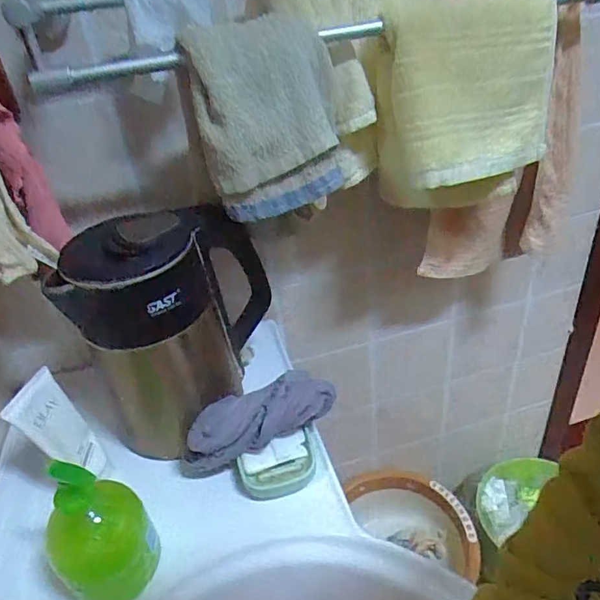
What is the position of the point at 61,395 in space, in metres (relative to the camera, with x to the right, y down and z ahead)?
(-0.244, 0.097, 0.503)

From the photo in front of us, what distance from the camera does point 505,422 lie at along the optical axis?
3.259ft

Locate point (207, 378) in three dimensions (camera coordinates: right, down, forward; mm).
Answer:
(-106, 89, 563)

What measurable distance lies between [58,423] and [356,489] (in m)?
0.65

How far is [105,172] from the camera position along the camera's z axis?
0.58m

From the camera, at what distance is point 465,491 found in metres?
1.02

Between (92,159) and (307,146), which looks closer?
(307,146)

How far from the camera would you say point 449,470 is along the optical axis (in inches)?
39.61

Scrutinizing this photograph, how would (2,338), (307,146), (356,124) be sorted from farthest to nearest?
(2,338)
(356,124)
(307,146)

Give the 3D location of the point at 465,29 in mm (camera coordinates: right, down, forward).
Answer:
(154, -251, 451)

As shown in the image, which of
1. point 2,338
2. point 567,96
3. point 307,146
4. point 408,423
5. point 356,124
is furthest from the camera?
point 408,423

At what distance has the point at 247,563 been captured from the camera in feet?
1.59

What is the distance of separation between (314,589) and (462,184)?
436 mm

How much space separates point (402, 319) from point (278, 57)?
49.0cm

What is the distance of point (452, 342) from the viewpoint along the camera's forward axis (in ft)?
2.84

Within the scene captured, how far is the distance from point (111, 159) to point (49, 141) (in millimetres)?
68

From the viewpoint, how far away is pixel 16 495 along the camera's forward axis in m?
0.53

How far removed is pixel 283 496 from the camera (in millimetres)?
514

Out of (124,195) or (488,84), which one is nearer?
(488,84)

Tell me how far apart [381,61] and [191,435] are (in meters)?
0.41

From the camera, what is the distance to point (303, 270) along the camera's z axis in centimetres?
71.7

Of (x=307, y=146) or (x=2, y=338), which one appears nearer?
(x=307, y=146)

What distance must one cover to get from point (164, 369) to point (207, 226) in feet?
0.52
